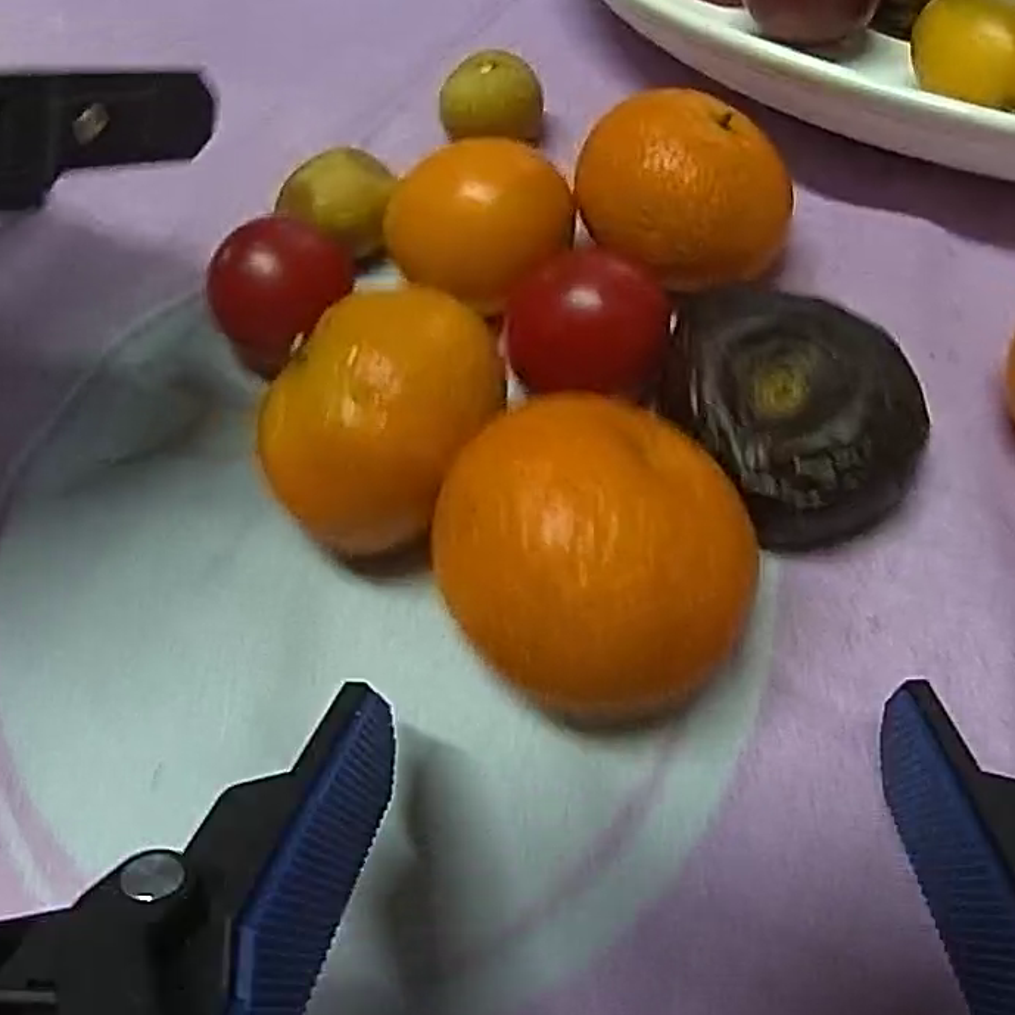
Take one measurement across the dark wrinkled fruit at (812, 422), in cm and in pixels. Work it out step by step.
True size ~ 4.8 cm
Opposite edges: (713, 291), (883, 516)
Apparent size = sqrt((883 - 713)**2 + (516 - 291)**2) = 282 px
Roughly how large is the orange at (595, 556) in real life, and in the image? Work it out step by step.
True size ~ 4.5 cm
Opposite edges: (476, 437), (713, 674)
Apparent size = sqrt((713 - 476)**2 + (674 - 437)**2) = 335 px
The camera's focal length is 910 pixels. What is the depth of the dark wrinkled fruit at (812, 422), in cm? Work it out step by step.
Depth = focal length * true size / apparent size = 910 * 4.8 / 282 = 15.5 cm
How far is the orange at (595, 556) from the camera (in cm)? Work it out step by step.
Depth = focal length * true size / apparent size = 910 * 4.5 / 335 = 12.2 cm
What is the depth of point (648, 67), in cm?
23.4
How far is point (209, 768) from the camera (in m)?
0.127
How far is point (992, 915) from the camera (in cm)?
7.6
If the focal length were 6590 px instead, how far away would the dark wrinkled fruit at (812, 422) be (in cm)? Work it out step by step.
Depth = focal length * true size / apparent size = 6590 * 4.8 / 282 = 112.2 cm
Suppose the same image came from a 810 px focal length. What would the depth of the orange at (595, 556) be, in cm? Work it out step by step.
Depth = focal length * true size / apparent size = 810 * 4.5 / 335 = 10.9 cm
